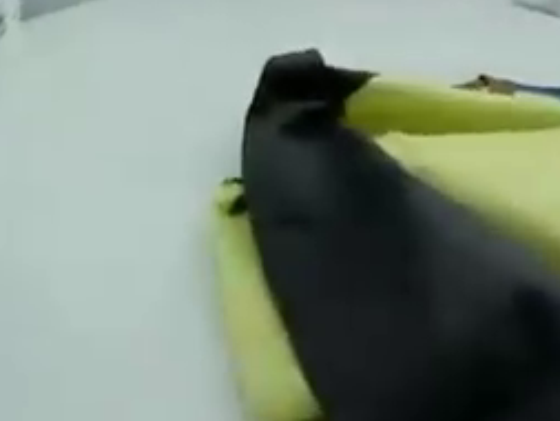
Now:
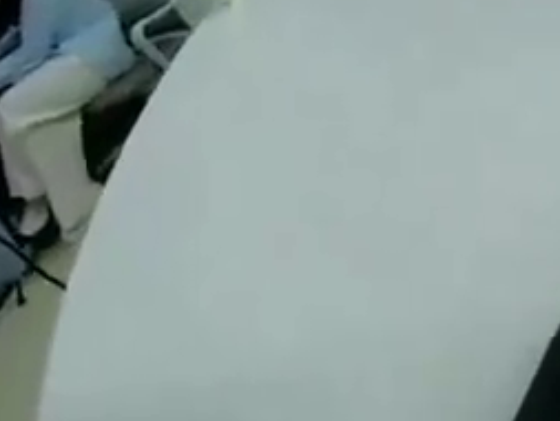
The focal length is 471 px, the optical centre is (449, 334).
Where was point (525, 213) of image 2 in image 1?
[61, 177]
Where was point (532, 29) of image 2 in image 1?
[213, 29]
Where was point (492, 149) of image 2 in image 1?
[78, 130]
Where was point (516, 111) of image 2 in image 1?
[126, 96]
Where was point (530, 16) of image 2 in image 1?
[225, 19]
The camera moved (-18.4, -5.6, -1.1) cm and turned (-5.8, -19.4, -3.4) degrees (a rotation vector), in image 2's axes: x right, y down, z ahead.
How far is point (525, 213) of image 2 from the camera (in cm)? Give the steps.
Match in image 1: (61, 177)
Lens distortion: too large to triangulate
Depth ≈ 25.2 cm
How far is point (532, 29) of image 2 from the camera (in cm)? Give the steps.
Match in image 1: (213, 29)
Lens distortion: too large to triangulate
Depth ≈ 41.3 cm
